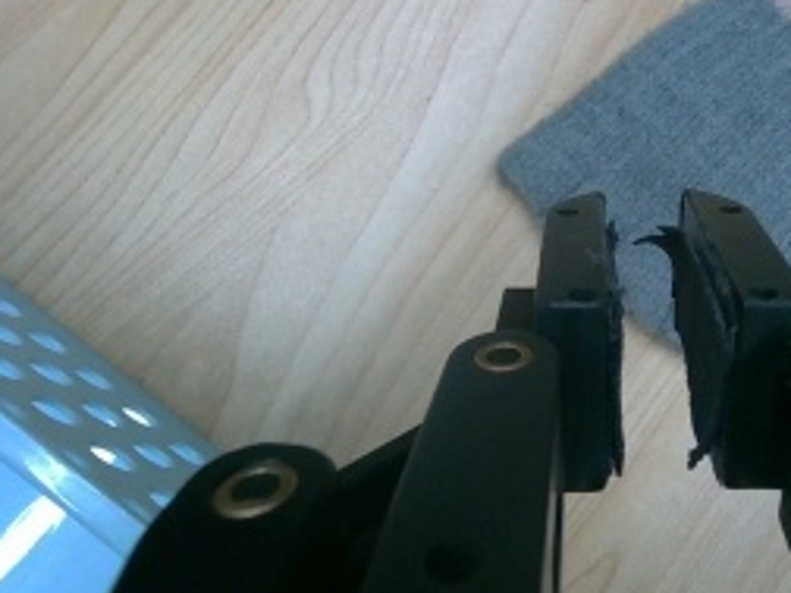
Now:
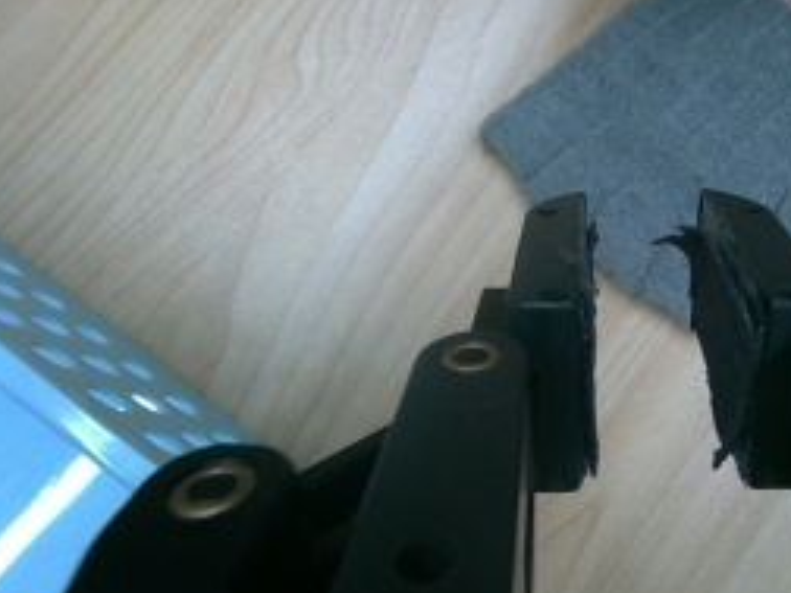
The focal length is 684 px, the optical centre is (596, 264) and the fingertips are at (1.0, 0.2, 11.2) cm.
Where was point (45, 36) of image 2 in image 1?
[47, 62]
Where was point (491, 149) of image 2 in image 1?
[507, 183]
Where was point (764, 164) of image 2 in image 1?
[788, 200]
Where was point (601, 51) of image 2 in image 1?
[620, 83]
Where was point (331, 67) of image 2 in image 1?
[342, 97]
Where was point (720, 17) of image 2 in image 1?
[742, 48]
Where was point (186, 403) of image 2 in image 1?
[190, 449]
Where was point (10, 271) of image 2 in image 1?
[9, 312]
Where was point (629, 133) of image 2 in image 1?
[649, 167]
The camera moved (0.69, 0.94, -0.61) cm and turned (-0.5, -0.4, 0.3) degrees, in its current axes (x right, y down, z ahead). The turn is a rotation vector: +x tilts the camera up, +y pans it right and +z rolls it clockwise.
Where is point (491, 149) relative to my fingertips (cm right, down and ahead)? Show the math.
Same point in image 1: (507, 183)
Lens distortion: small
With the camera's turn undone = (507, 183) rotated by (0.5, 0.4, -0.3) degrees = (511, 177)
Disparity in y = 177 − 149 = 28 px
Pixels from centre = 177 − 264 = -87 px
Depth = (focal length × move down − pixels from centre × move ahead) / disparity = (684 × 0.94 − (-87) × (-0.61)) / 28 = (642.96 − 53.07) / 28 = 589.89 / 28 = 21.1 cm
Right of the camera = (x − centre x) × depth / focal length = (491 − 596) × 21.1 / 684 = -3.2 cm
Down from the camera = (y − centre y) × depth / focal length = (149 − 264) × 21.1 / 684 = -3.5 cm
Offset = (right, down, depth) − fingertips = (-3.2, -3.5, 21.1) − (1.0, 0.2, 11.2) = (-4.2, -3.7, 9.9) cm
Between the fingers? no
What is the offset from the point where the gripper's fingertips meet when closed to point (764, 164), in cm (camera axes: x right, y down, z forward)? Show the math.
Same point in image 1: (788, 200)
Lens distortion: small
With the camera's turn undone = (788, 200) rotated by (0.5, 0.4, -0.3) degrees = (793, 193)
Disparity in x = 793 − 764 = 29 px
Pixels from centre = 793 − 596 = 197 px
Depth = (focal length × move right − pixels from centre × move ahead) / disparity = (684 × 0.69 − 197 × (-0.61)) / 29 = (471.96 − (-120.17)) / 29 = 592.13 / 29 = 20.4 cm
Right of the camera = (x − centre x) × depth / focal length = (764 − 596) × 20.4 / 684 = 5.0 cm
Down from the camera = (y − centre y) × depth / focal length = (164 − 264) × 20.4 / 684 = -3.0 cm
Offset = (right, down, depth) − fingertips = (5.0, -3.0, 20.4) − (1.0, 0.2, 11.2) = (4.0, -3.2, 9.2) cm
Between the fingers? no
